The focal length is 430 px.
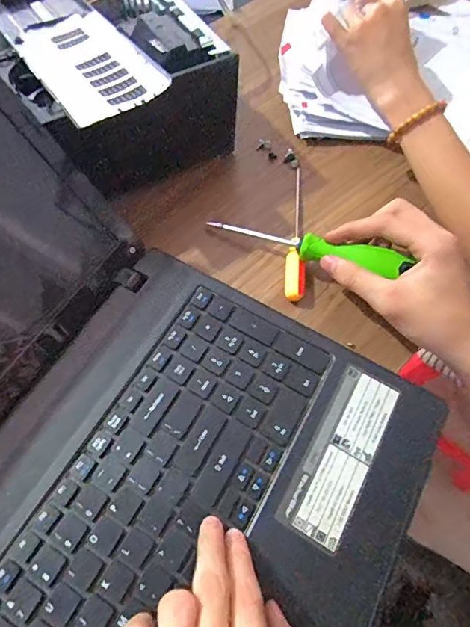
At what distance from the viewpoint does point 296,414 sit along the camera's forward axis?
0.296 m

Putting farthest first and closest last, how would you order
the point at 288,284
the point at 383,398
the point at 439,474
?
the point at 439,474 → the point at 288,284 → the point at 383,398

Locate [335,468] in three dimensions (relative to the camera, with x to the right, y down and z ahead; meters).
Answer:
(0.064, 0.099, 0.282)

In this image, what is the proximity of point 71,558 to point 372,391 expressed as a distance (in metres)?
0.215

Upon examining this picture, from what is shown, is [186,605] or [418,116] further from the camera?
[418,116]

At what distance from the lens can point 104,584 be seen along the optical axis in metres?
0.247

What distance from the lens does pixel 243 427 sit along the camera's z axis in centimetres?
29.1

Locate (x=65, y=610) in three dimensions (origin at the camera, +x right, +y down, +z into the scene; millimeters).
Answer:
(-93, 162, 240)

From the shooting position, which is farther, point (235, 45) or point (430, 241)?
point (235, 45)

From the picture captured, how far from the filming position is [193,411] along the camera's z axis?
0.964ft

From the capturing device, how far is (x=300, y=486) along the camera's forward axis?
27.6cm

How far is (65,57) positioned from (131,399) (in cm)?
28.0

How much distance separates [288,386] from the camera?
1.001ft

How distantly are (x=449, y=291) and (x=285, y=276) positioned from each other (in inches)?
4.78

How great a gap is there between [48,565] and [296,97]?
17.70 inches

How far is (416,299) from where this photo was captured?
308mm

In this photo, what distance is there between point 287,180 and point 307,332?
0.181 metres

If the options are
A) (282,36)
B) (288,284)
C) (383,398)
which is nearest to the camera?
(383,398)

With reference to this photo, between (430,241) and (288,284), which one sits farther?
(288,284)

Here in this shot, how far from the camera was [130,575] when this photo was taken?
0.250 metres

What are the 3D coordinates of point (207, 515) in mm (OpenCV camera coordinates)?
(-17, 122, 267)

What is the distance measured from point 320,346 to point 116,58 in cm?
27.1

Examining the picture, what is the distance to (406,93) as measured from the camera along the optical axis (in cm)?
39.2
